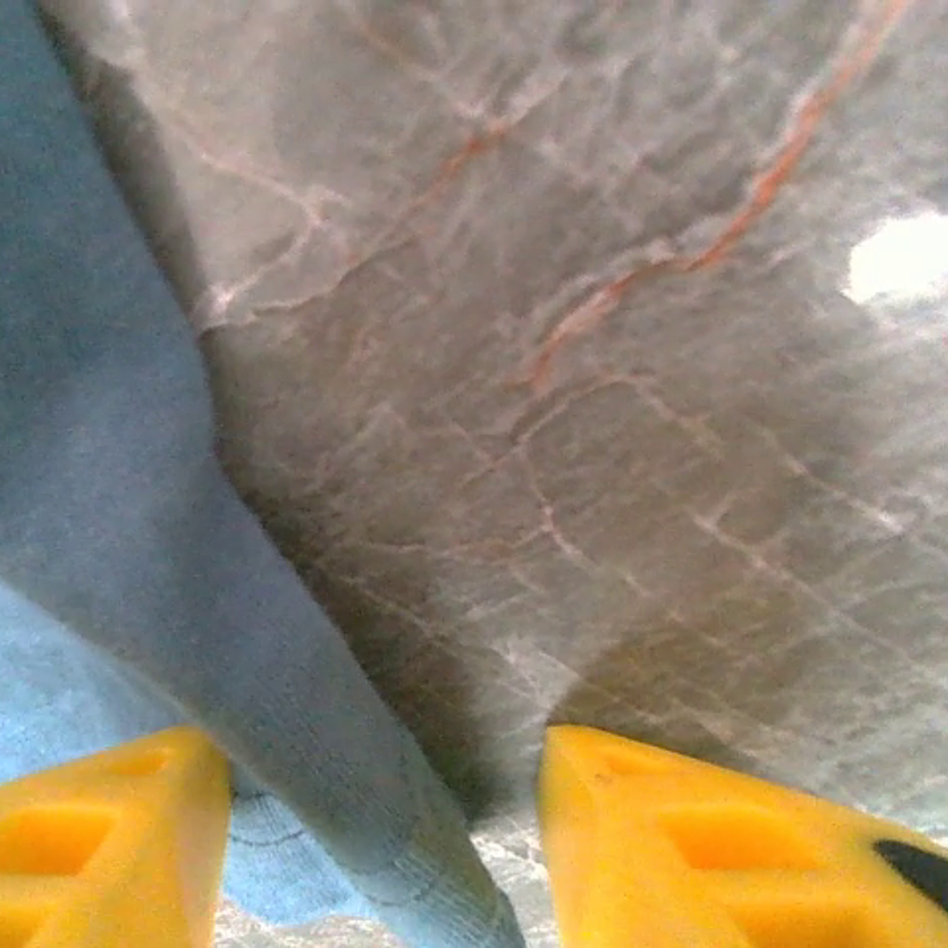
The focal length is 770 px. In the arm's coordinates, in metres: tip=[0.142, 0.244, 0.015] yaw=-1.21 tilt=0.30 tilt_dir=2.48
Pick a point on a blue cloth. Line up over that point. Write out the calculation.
Blue cloth: at (10, 573)
Spot straight below the gripper: (384, 757)
Offset right in the image ≈ -0.034 m
Offset up in the image ≈ 0.033 m
Image right, in the arm's axes = (cos(yaw), sin(yaw)) = (cos(-1.21), sin(-1.21)) = (0.353, -0.936)
Image up, in the arm's axes = (-sin(yaw), cos(yaw)) = (0.936, 0.353)
Move = offset right × image right + offset up × image up = -0.034 × (0.353, -0.936) + 0.033 × (0.936, 0.353) = (0.019, 0.043) m
New position = tip + move = (0.142, 0.244) + (0.019, 0.043) = (0.161, 0.287) m
Length of the move = √(0.019² + 0.043²) = 0.047 m
Lined up to begin with (within 0.02 m)? 0.047 ≥ 0.02, so no
